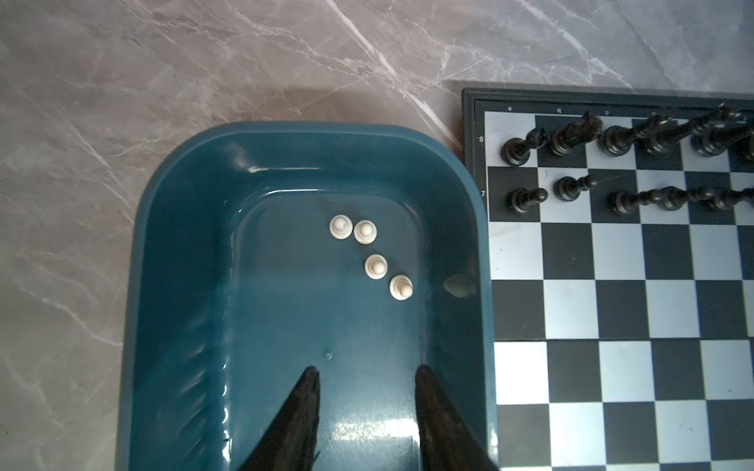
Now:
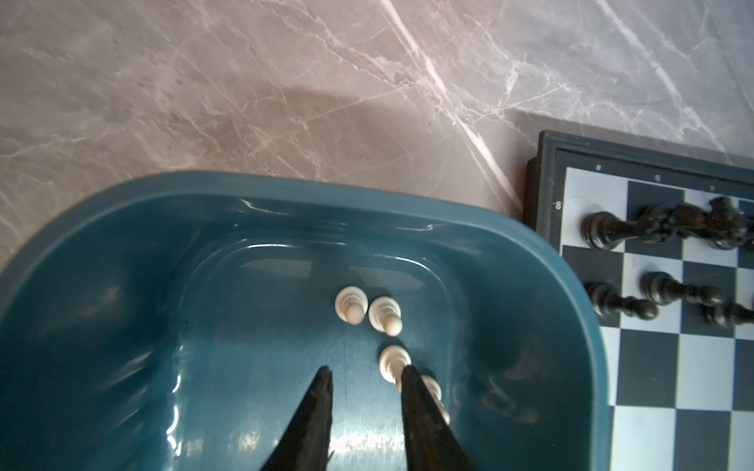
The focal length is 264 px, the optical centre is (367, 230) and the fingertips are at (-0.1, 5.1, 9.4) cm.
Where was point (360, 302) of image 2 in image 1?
[347, 224]
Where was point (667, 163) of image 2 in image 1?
[565, 99]
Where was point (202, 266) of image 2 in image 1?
[242, 210]
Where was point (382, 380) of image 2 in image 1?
[367, 280]
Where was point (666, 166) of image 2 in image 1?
[564, 101]
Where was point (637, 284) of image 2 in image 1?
[552, 189]
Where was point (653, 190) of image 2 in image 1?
[556, 119]
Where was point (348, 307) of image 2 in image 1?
[338, 228]
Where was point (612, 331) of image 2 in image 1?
[535, 225]
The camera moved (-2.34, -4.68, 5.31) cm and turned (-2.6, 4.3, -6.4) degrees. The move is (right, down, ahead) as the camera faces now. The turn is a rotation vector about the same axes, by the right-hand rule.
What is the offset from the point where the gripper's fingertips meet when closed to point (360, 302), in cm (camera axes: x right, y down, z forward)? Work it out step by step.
In image 1: (347, 224)
Lens distortion: small
Corrected for the turn = (347, 224) rotated by (2.6, -4.3, 6.4) degrees = (328, 209)
Parallax in y = 209 − 302 = -93 px
Pixels from centre = 209 − 230 = -21 px
Depth = (focal length × move down − pixels from centre × move ahead) / parallax = (264 × (-4.68) − (-21) × 5.31) / (-93) = (-1235.52 − (-111.51)) / (-93) = -1124.01 / (-93) = 12.1 cm
Right of the camera ≈ -0.3 cm
Down from the camera ≈ 3.1 cm
Offset = (right, down, depth) − fingertips = (-0.3, 3.1, 12.1) − (-0.1, 5.1, 9.4) = (-0.2, -2.0, 2.7) cm
Between the fingers? no
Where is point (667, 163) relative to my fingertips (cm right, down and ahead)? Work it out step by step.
In image 1: (565, 99)
Lens distortion: small
Corrected for the turn = (565, 99) rotated by (2.6, -4.3, 6.4) degrees = (553, 113)
Parallax in x = 553 − 667 = -114 px
Pixels from centre = 553 − 367 = 186 px
Depth = (focal length × move right − pixels from centre × move ahead) / parallax = (264 × (-2.34) − 186 × 5.31) / (-114) = (-617.76 − 987.66) / (-114) = -1605.42 / (-114) = 14.1 cm
Right of the camera ≈ 16.1 cm
Down from the camera ≈ -3.3 cm
Offset = (right, down, depth) − fingertips = (16.1, -3.3, 14.1) − (-0.1, 5.1, 9.4) = (16.2, -8.4, 4.7) cm
Between the fingers? no
